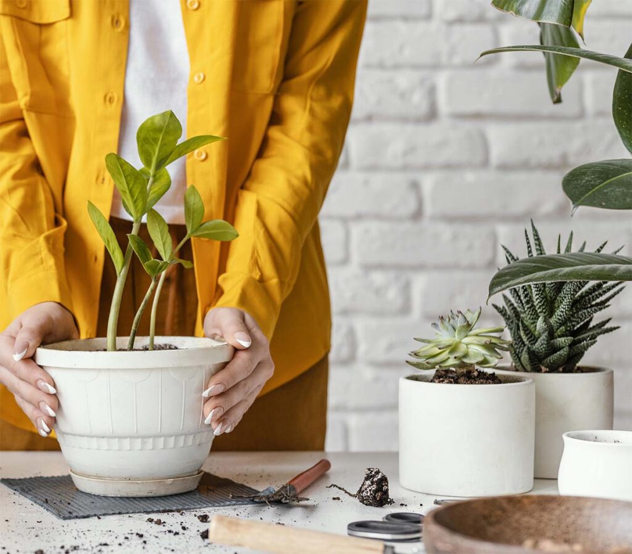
Tell me the distance from the camera to the zz plant at (142, 205). I need it in m. About 1.31 m.
What depth does the camera see the white ceramic plant pot at (133, 412) at (m)? About 1.28 m.
Estimate how far from the lens pixel (139, 434) is. I need it in m. About 1.30 m.
Is pixel (503, 446) less than 3 m from the camera? Yes.
At what distance from the camera does the pot saucer at (136, 485) appear (m)? About 1.32 m.
Need depth of pixel (194, 21) from the camera. I need it in m. About 1.59 m.
What's the as-the-crow-flies distance from the white ceramic plant pot at (133, 412) to the pot saucer at (136, 485) (m)? About 0.09 m.
